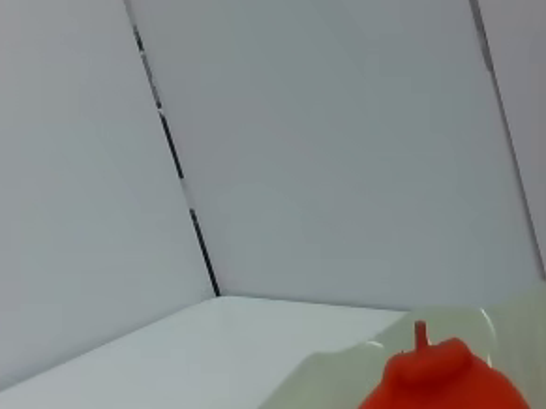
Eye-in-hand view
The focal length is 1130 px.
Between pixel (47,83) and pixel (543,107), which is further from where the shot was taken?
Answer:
pixel (47,83)
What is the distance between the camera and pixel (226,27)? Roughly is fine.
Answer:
35 inches
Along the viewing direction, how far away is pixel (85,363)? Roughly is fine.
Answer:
37 inches
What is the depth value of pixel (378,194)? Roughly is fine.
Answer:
32 inches
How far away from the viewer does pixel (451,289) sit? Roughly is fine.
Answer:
30 inches
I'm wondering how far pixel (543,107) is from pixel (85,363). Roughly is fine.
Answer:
18 inches
